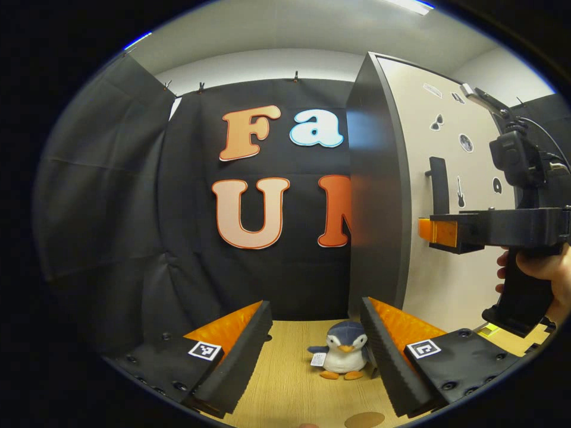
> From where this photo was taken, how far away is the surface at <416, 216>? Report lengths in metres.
Its depth is about 0.251 metres.
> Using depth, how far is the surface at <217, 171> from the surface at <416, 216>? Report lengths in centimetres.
Just about 74.7 centimetres.
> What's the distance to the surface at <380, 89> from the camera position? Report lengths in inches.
It's roughly 10.8 inches from the lens.
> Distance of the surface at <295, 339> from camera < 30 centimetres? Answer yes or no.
No.
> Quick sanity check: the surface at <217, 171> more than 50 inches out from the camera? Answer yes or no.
No.
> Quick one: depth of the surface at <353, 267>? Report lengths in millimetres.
That's 560 millimetres.
